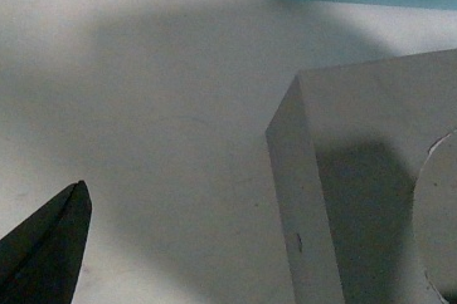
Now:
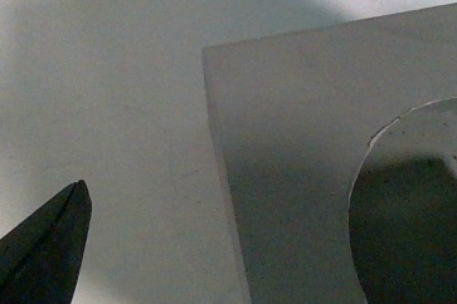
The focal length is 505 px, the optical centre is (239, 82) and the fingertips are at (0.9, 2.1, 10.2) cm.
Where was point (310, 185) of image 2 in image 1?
[383, 184]
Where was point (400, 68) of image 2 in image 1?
[453, 94]
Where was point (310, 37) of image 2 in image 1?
[382, 66]
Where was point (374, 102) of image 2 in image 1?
[432, 119]
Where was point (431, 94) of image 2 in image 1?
out of view
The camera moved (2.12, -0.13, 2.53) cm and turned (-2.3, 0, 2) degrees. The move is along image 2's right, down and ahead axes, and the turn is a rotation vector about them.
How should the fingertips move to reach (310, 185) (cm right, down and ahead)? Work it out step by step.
In image 1: (383, 184)
Lens distortion: small
Corrected for the turn = (383, 184) rotated by (2.3, 0, -2) degrees = (385, 158)
Disparity in x = 385 − 310 = 75 px
Pixels from centre = 385 − 239 = 146 px
Depth = (focal length × move right − pixels from centre × move ahead) ÷ disparity = (505 × 2.12 − 146 × 2.53) ÷ 75 = (1070.6 − 369.38) ÷ 75 = 701.22 ÷ 75 = 9.3 cm
Right of the camera = (x − centre x) × depth ÷ focal length = (310 − 239) × 9.3 ÷ 505 = 1.3 cm
Down from the camera = (y − centre y) × depth ÷ focal length = (185 − 82) × 9.3 ÷ 505 = 1.9 cm
Offset = (right, down, depth) − fingertips = (1.3, 1.9, 9.3) − (0.9, 2.1, 10.2) = (0.4, -0.2, -0.9) cm
Would closing now pinch that exact spot? yes
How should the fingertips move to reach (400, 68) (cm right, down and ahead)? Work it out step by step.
In image 1: (453, 94)
Lens distortion: small
Corrected for the turn = (453, 94) rotated by (2.3, 0, -2) degrees = (453, 66)
Disparity in x = 453 − 400 = 53 px
Pixels from centre = 453 − 239 = 214 px
Depth = (focal length × move right − pixels from centre × move ahead) ÷ disparity = (505 × 2.12 − 214 × 2.53) ÷ 53 = (1070.6 − 541.42) ÷ 53 = 529.18 ÷ 53 = 10.0 cm
Right of the camera = (x − centre x) × depth ÷ focal length = (400 − 239) × 10.0 ÷ 505 = 3.2 cm
Down from the camera = (y − centre y) × depth ÷ focal length = (68 − 82) × 10.0 ÷ 505 = -0.3 cm
Offset = (right, down, depth) − fingertips = (3.2, -0.3, 10.0) − (0.9, 2.1, 10.2) = (2.3, -2.4, -0.2) cm
Would closing now pinch that exact spot? no
